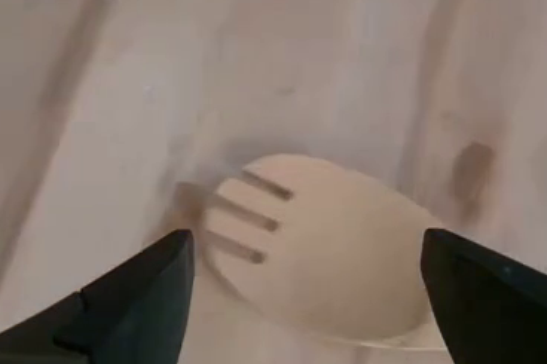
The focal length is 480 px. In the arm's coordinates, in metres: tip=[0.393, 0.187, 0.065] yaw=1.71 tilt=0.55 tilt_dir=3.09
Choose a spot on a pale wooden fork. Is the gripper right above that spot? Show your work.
Pale wooden fork: pixel (329, 245)
Where the gripper would land: (277, 248)
Gap right in the image ≈ 0.020 m
Gap up in the image ≈ 0.001 m
Image right, in the arm's axes = (cos(yaw), sin(yaw)) = (cos(1.71), sin(1.71)) = (-0.139, 0.990)
Image up, in the arm's axes = (-sin(yaw), cos(yaw)) = (-0.990, -0.139)
Move = gap right × image right + gap up × image up = 0.020 × (-0.139, 0.990) + 0.001 × (-0.990, -0.139) = (-0.004, 0.020) m
Goal = tip + move = (0.393, 0.187) + (-0.004, 0.020) = (0.389, 0.207) m
Length of the move = √((-0.004)² + 0.020²) = 0.02040 m
Lined up (within 0.02 m)? 0.02040 ≥ 0.02, so no
